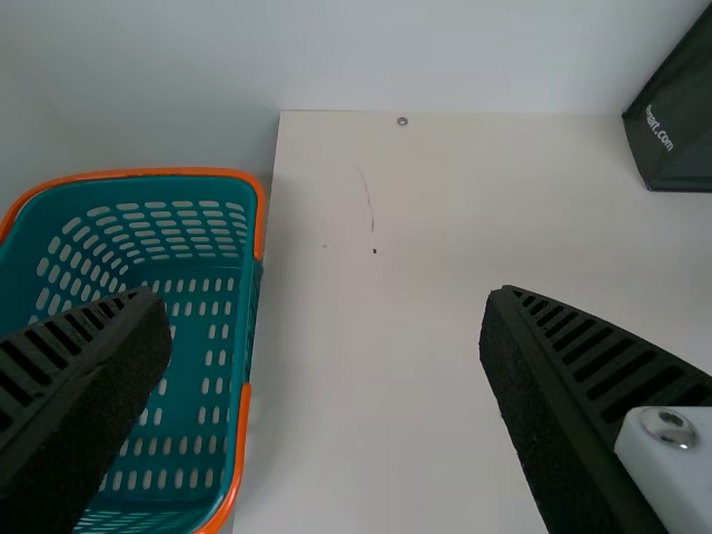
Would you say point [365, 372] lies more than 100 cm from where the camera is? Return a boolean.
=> false
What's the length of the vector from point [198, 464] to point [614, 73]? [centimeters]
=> Roughly 71.1 cm.
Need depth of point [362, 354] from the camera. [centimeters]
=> 45.3 cm or so.
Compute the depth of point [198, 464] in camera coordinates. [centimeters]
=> Somewhere near 50.9 cm.
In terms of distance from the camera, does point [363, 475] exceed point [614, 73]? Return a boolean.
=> false
